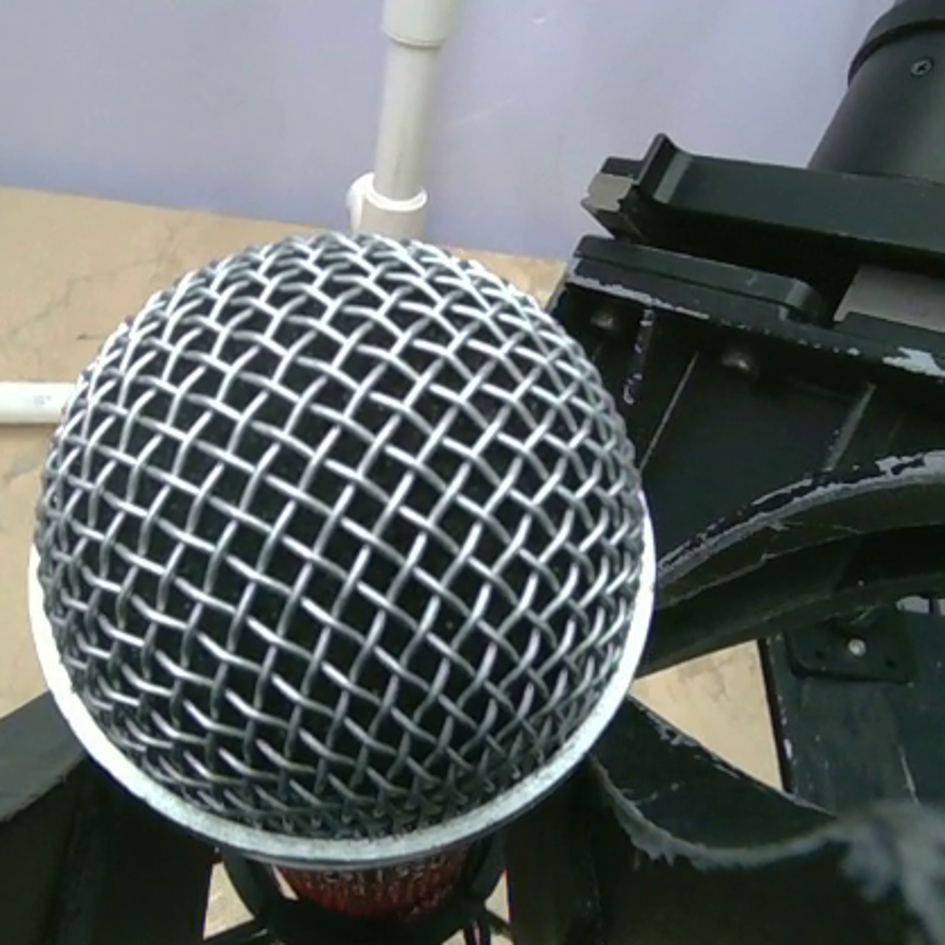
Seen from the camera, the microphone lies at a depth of 6cm.
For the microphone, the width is 5cm.
